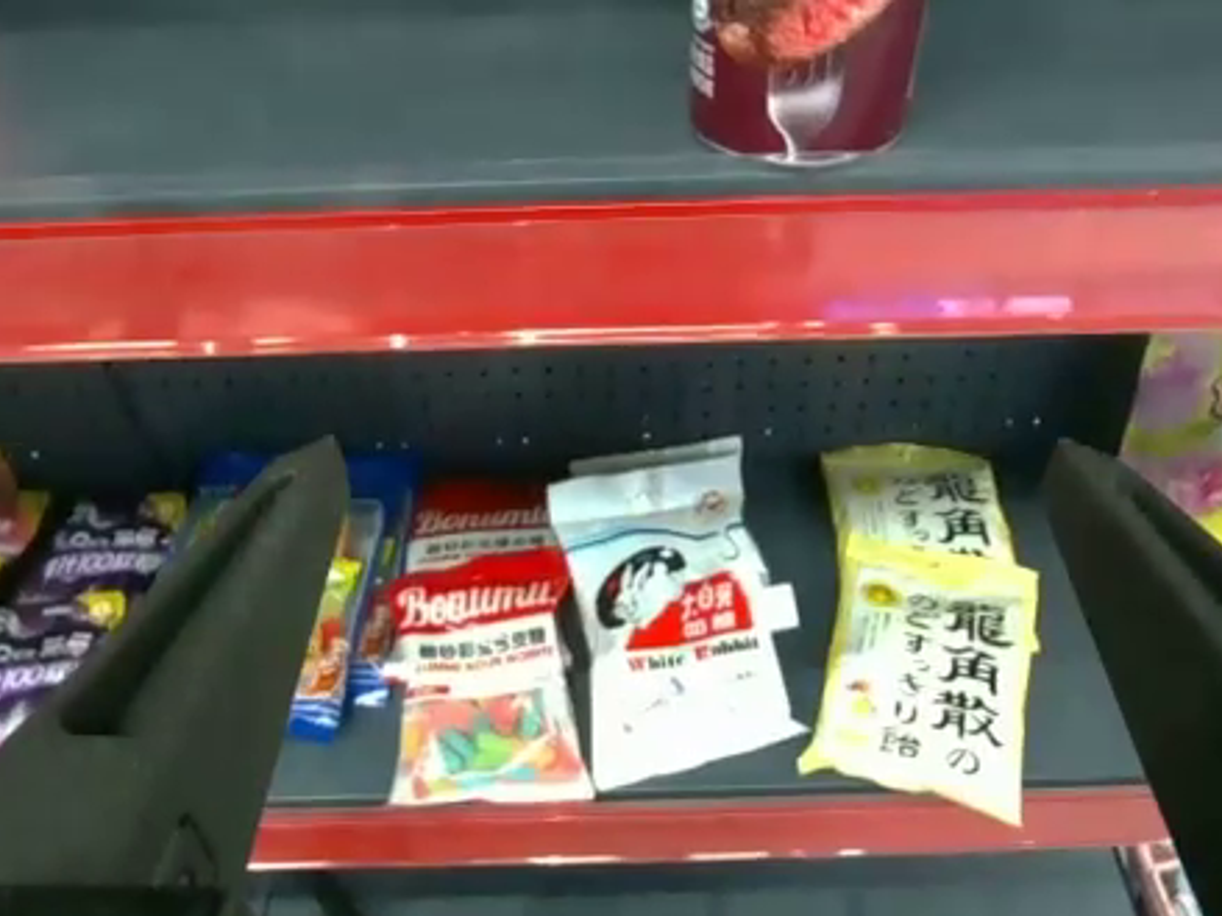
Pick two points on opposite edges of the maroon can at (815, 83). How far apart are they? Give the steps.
Physical span ≈ 6.3 cm
Edge pixels: (691, 83), (914, 83)
Span in pixels = 914 − 691 = 223 px
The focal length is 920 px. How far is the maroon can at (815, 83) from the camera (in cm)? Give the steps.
Distance from the camera = focal length × physical span / span in pixels = 920 × 6.3 / 223 = 26.0 cm
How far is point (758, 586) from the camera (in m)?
0.625
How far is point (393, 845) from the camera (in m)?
0.581
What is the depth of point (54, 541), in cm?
72.4
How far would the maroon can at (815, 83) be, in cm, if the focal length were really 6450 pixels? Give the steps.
Distance from the camera = focal length × physical span / span in pixels = 6450 × 6.3 / 223 = 182.2 cm
